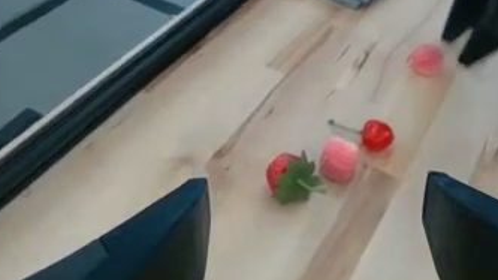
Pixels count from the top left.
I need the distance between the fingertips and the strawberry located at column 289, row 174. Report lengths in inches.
approx. 8.6 inches
